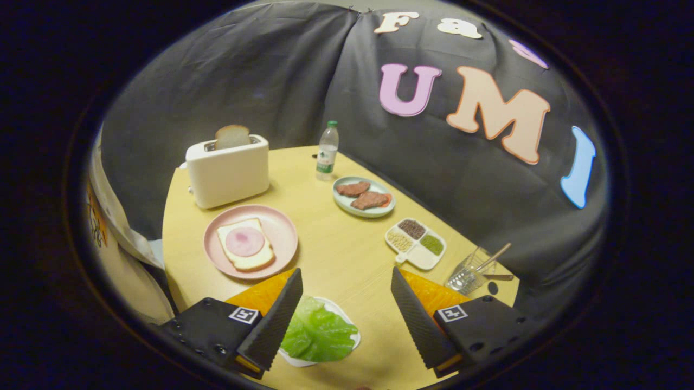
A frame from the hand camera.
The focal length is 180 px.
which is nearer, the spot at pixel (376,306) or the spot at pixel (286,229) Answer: The spot at pixel (376,306).
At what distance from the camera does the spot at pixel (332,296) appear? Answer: 28.4 centimetres.
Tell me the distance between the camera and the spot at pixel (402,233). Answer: 44.4 centimetres.
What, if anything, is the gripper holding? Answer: The gripper is open and isn't holding anything.
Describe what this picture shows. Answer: A fisheye view shows a two-jawed gripper over a light wooden table set with a toaster, a bottle and several dishes of food, with dark fabric and colourful letters behind it.
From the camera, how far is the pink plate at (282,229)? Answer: 36.9 centimetres.
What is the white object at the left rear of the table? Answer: It is a toaster.
